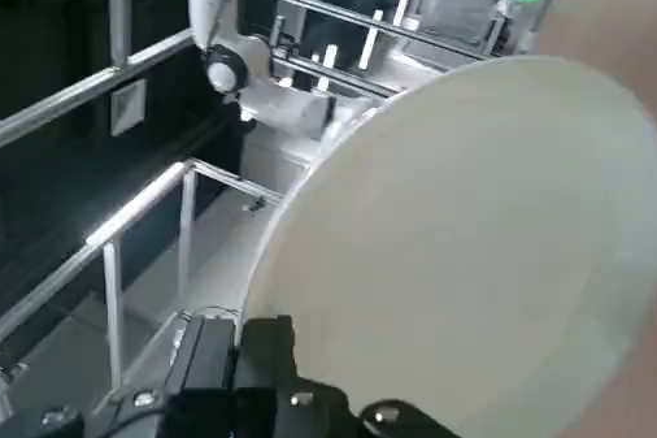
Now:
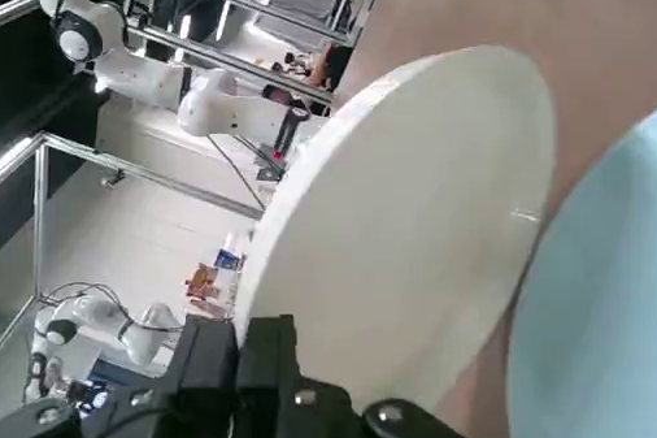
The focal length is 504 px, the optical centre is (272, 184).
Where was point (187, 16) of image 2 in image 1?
[333, 45]
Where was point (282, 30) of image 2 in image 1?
[431, 56]
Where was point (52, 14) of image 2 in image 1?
[204, 48]
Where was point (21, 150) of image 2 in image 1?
[173, 174]
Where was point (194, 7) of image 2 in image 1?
[340, 36]
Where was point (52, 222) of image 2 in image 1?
[196, 244]
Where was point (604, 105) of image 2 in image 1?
out of view
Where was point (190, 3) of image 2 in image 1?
[336, 32]
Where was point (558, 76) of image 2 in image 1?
out of view
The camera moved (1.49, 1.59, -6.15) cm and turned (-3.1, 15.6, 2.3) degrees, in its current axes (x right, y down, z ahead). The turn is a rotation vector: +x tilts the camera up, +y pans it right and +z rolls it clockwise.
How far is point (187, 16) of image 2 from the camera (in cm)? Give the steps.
Same point in image 1: (333, 45)
Lens distortion: small
Corrected for the turn = (333, 45) rotated by (3.1, -15.6, -2.3) degrees = (188, 15)
Parallax in x = 188 − 187 = 1 px, too small to triangulate
Estimated depth ≈ 690.2 cm
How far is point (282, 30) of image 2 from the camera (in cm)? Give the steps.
Same point in image 1: (431, 56)
Lens distortion: small
Corrected for the turn = (431, 56) rotated by (3.1, -15.6, -2.3) degrees = (285, 29)
Parallax in x = 285 − 282 = 3 px, too small to triangulate
Estimated depth ≈ 622.5 cm
